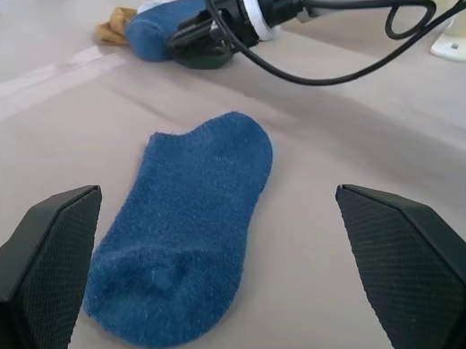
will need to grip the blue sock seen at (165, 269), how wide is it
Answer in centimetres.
7.5cm
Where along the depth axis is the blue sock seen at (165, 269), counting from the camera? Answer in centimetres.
16.9cm
